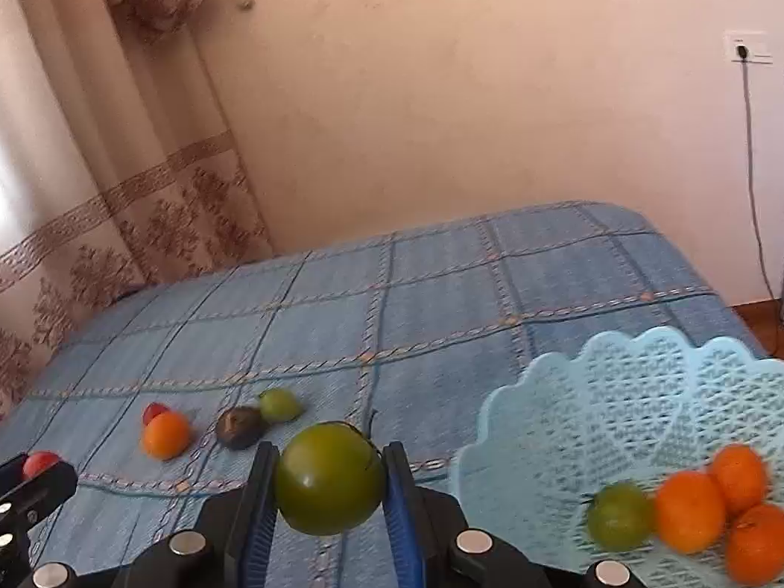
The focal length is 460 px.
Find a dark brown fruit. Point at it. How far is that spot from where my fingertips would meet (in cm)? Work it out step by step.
Where the fingertips would meet: pixel (329, 469), depth ≈ 12.9 cm
Dark brown fruit: pixel (242, 424), depth ≈ 33.8 cm
Ahead = object depth - fingertip depth = 33.8 - 12.9 = 20.9 cm
Right of the fingertips ≈ -6.4 cm
Down from the fingertips ≈ 2.5 cm
Straight-line distance = √(ahead² + right² + down²) = √(20.9² + (-6.4)² + 2.5²) = 22.0 cm
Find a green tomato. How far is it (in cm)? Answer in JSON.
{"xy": [619, 514], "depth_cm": 16.2}
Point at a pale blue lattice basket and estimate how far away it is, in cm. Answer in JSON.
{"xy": [644, 407], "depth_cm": 21.2}
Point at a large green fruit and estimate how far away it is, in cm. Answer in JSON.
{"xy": [329, 478], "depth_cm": 11.3}
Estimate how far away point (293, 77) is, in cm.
105.9
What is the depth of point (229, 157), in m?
1.169
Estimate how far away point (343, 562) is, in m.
0.236
